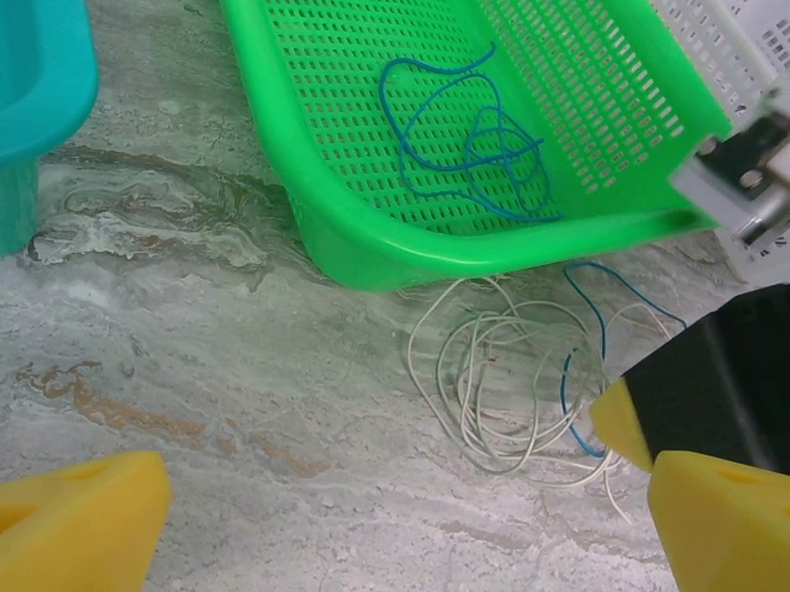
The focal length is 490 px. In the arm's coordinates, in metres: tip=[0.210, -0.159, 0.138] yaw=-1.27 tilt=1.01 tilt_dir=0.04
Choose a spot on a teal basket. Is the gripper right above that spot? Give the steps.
Teal basket: at (47, 62)
Spot straight below the gripper: (291, 524)
Offset right in the image ~ -0.095 m
Offset up in the image ~ 0.099 m
Image right, in the arm's axes = (cos(yaw), sin(yaw)) = (cos(-1.27), sin(-1.27)) = (0.296, -0.955)
Image up, in the arm's axes = (-sin(yaw), cos(yaw)) = (0.955, 0.296)
Move = offset right * image right + offset up * image up = -0.095 * (0.296, -0.955) + 0.099 * (0.955, 0.296) = (0.066, 0.120) m
Goal = tip + move = (0.210, -0.159) + (0.066, 0.120) = (0.276, -0.039) m
Distance to move = sqrt(0.066**2 + 0.120**2) = 0.137 m
Lined up (within 0.02 m)? 0.137 >= 0.02, so no
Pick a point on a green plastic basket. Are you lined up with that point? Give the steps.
Green plastic basket: at (590, 73)
Spot straight below the gripper: (291, 524)
Offset right in the image ~ 0.152 m
Offset up in the image ~ 0.270 m
Image right, in the arm's axes = (cos(yaw), sin(yaw)) = (cos(-1.27), sin(-1.27)) = (0.296, -0.955)
Image up, in the arm's axes = (-sin(yaw), cos(yaw)) = (0.955, 0.296)
Move = offset right * image right + offset up * image up = 0.152 * (0.296, -0.955) + 0.270 * (0.955, 0.296) = (0.303, -0.065) m
Goal = tip + move = (0.210, -0.159) + (0.303, -0.065) = (0.513, -0.224) m
Distance to move = sqrt(0.303**2 + (-0.065)**2) = 0.310 m
Lined up (within 0.02 m)? 0.310 >= 0.02, so no
